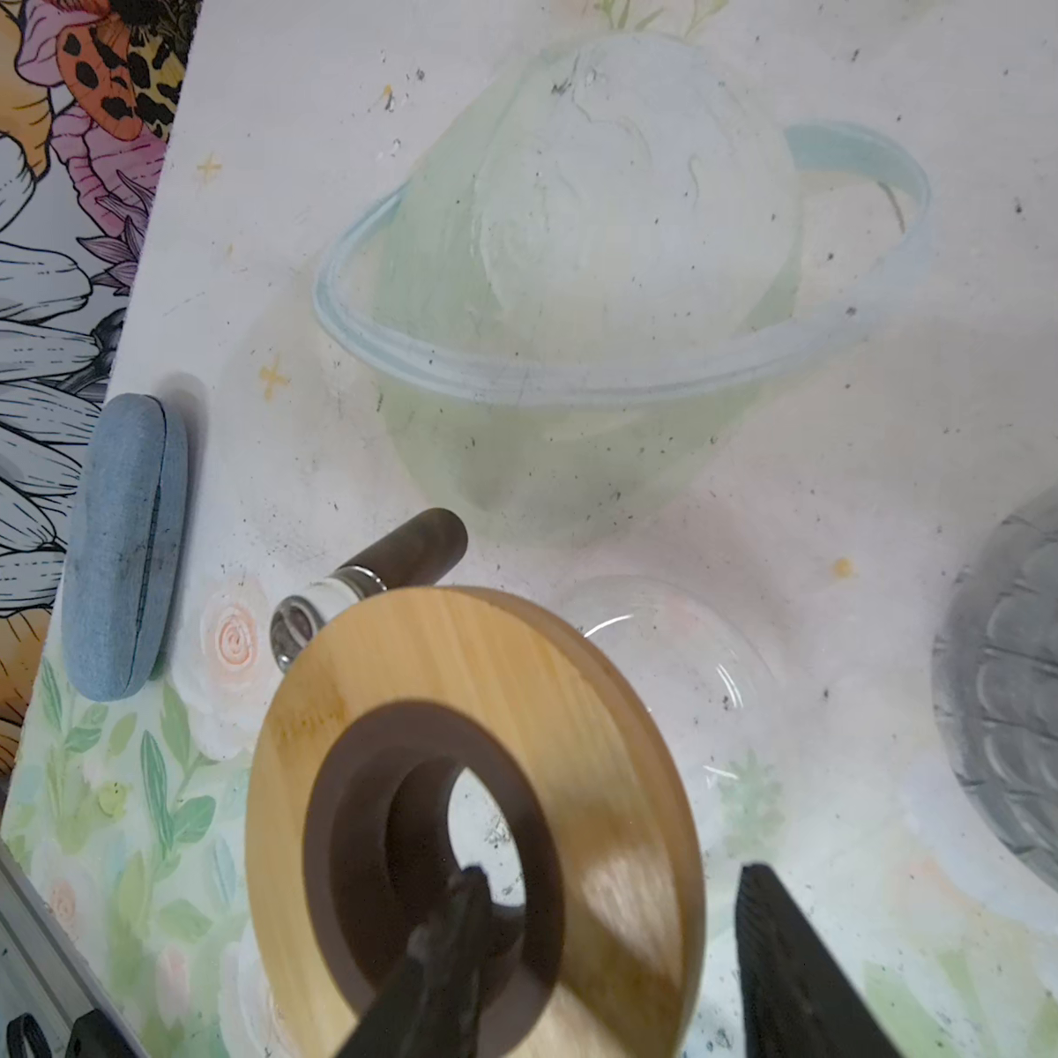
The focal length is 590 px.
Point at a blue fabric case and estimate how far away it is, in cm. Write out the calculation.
Location: (128, 512)
Opposite edges: (98, 699), (148, 396)
Apparent size = √((148 - 98)² + (699 - 396)²) = 307 px
Physical size ≈ 15.6 cm
Distance = focal length × physical size / apparent size = 590 × 15.6 / 307 = 30.0 cm
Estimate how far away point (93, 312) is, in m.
0.411
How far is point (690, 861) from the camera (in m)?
0.091
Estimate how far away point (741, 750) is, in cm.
20.6
